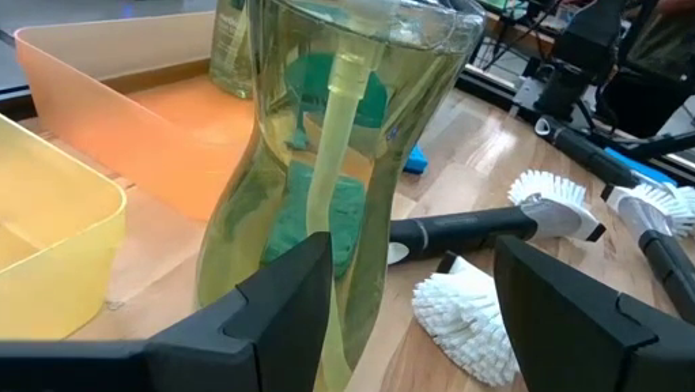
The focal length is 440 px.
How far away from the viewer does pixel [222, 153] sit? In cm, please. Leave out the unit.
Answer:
27.5
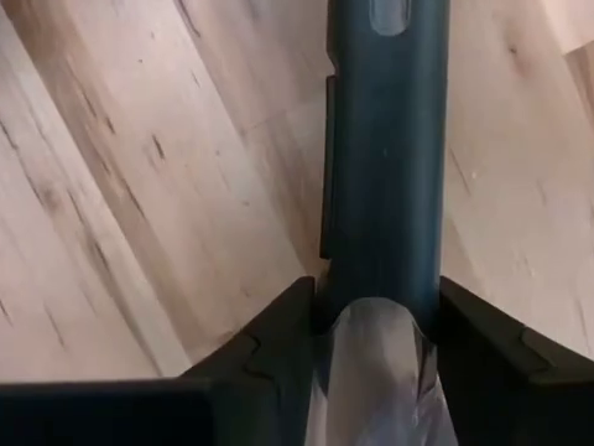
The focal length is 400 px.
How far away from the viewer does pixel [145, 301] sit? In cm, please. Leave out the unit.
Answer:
12.8
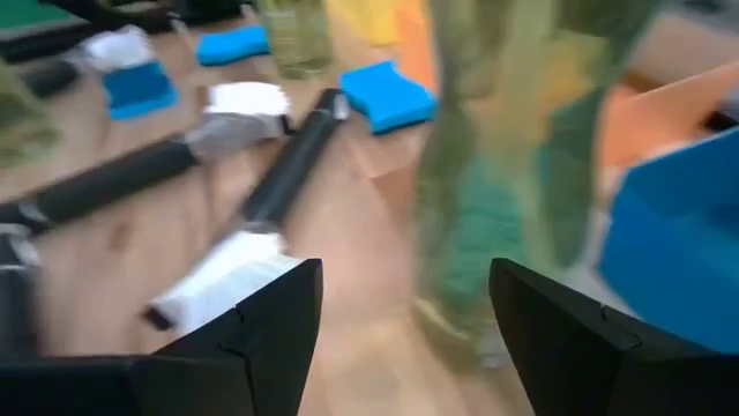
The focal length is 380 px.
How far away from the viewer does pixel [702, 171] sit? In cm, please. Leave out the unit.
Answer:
22.3
